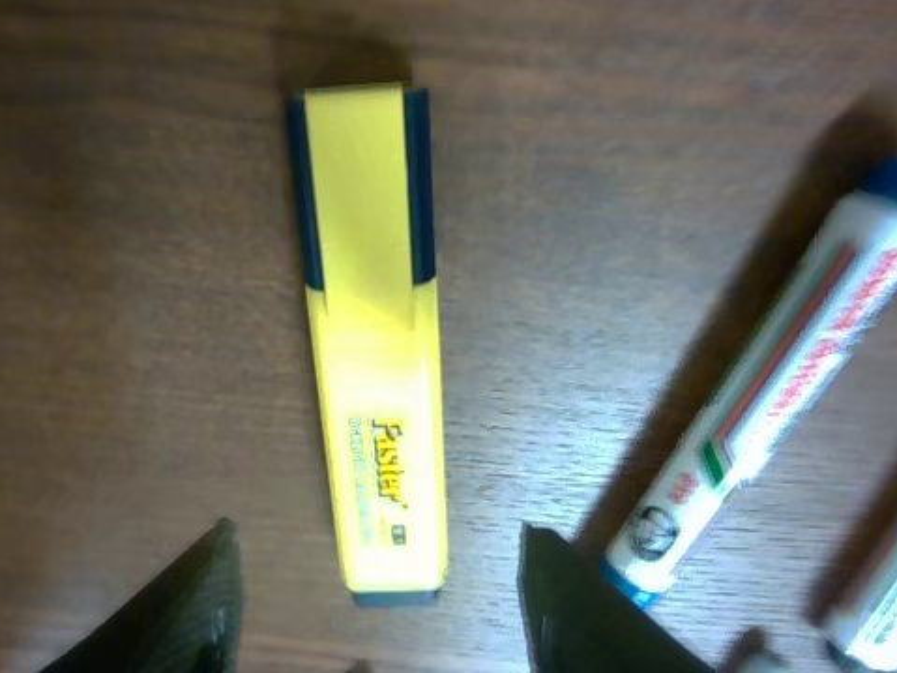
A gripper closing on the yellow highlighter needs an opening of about 2.4 centimetres.
